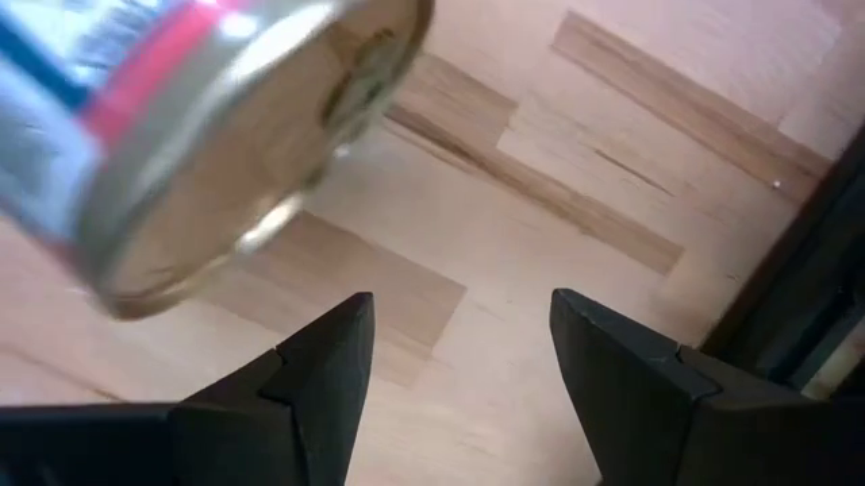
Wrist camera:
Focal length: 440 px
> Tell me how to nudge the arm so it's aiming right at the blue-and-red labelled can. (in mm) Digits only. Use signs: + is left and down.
[+42, -52]
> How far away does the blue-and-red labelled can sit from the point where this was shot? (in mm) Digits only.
55
